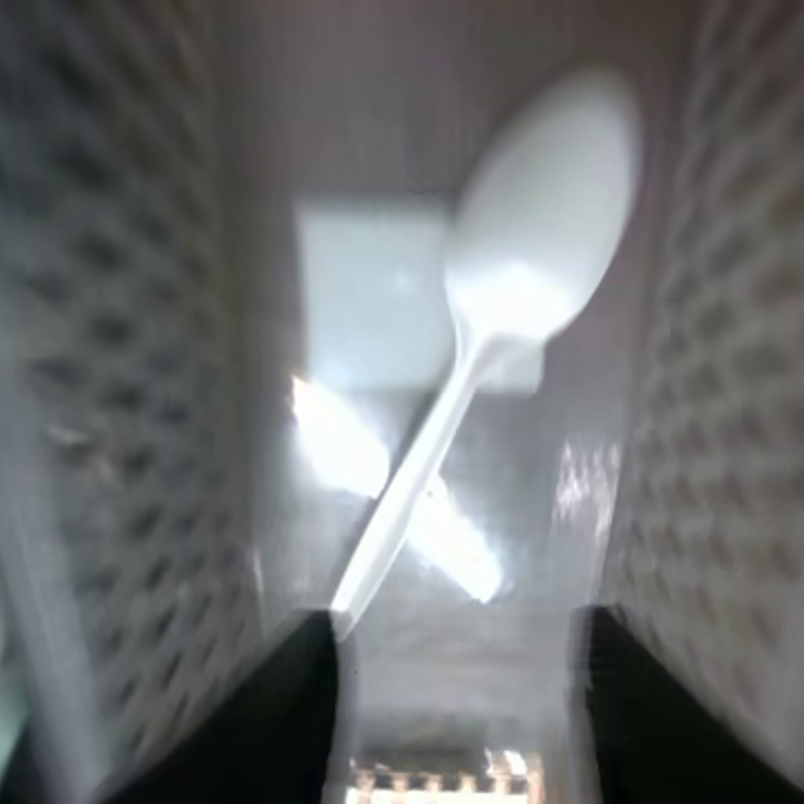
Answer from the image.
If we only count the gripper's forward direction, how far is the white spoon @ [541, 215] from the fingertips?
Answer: 4 inches.
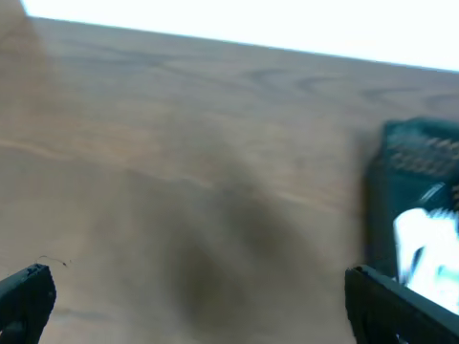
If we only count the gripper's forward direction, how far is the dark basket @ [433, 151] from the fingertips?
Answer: 11 inches.
